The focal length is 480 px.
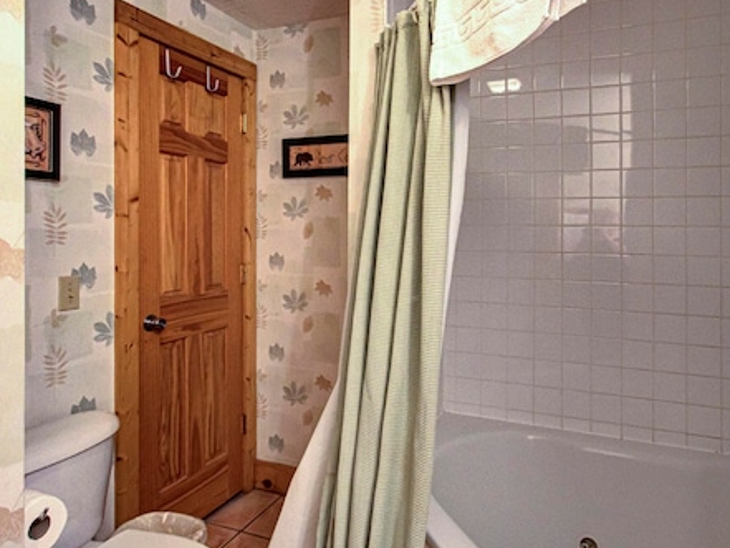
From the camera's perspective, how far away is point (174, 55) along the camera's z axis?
79.3 inches

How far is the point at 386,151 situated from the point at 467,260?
35.9 inches

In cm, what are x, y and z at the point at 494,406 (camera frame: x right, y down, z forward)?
(56, 57, 207)

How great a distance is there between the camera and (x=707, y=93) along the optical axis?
1.66 m

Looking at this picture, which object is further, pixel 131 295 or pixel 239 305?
pixel 239 305

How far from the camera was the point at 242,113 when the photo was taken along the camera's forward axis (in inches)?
93.7

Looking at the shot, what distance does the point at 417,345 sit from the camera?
4.08 feet

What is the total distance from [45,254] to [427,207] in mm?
1284

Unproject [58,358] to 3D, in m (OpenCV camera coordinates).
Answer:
(-1.03, 0.28, 1.69)

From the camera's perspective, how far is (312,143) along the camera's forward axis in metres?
2.33

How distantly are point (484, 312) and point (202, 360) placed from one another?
1.27m

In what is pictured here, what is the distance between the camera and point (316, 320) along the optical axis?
2.37 metres

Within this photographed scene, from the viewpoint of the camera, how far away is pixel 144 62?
1.89 metres

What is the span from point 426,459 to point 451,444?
0.76 meters

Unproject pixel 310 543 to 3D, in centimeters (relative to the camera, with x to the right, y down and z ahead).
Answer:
(-16, 81, 150)

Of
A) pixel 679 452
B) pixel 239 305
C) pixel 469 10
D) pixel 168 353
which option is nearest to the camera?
pixel 469 10

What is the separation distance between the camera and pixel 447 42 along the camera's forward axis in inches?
44.1

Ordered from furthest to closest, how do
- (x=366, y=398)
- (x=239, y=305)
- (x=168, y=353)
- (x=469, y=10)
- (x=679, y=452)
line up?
1. (x=239, y=305)
2. (x=168, y=353)
3. (x=679, y=452)
4. (x=366, y=398)
5. (x=469, y=10)

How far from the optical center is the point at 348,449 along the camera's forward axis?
51.4 inches

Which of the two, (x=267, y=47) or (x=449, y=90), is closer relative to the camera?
(x=449, y=90)

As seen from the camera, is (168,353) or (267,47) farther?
(267,47)

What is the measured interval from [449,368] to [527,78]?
1287 millimetres

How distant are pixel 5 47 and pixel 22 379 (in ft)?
1.83
